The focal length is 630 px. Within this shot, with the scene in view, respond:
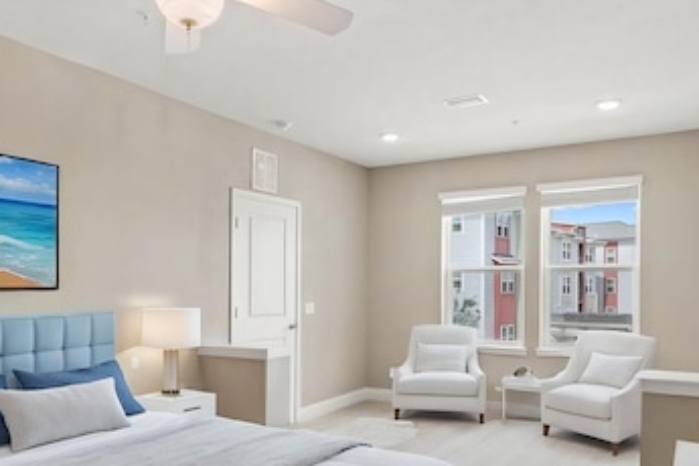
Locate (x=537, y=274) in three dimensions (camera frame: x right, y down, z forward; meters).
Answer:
(1.90, 0.43, 6.44)

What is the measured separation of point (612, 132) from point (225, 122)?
11.3ft

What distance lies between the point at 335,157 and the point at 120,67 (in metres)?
2.98

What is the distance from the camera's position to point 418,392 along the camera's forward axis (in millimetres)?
5998

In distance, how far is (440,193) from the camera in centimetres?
698

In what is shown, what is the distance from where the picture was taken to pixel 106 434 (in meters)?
3.13

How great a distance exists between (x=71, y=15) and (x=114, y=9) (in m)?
0.26

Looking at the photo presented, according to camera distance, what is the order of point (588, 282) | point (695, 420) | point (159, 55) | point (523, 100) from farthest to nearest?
1. point (588, 282)
2. point (523, 100)
3. point (159, 55)
4. point (695, 420)

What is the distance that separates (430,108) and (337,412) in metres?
3.31

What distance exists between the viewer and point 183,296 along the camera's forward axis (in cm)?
481

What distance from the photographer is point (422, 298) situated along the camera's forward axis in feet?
23.2

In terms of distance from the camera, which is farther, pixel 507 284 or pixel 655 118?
pixel 507 284

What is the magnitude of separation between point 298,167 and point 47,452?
3.90 m

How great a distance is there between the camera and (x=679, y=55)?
12.9 feet

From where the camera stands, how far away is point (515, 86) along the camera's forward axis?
4.48 meters

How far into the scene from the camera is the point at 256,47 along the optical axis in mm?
3777

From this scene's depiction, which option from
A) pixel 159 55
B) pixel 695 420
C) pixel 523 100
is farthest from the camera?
pixel 523 100

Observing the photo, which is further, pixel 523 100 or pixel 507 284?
pixel 507 284

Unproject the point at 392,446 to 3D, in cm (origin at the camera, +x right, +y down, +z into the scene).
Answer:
(34, 174, 504)

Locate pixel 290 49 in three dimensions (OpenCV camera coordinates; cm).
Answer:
(-35, -108, 380)

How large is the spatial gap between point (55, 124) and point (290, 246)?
261cm

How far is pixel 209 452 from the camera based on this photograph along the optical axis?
2.64 meters

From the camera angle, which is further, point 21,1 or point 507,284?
point 507,284
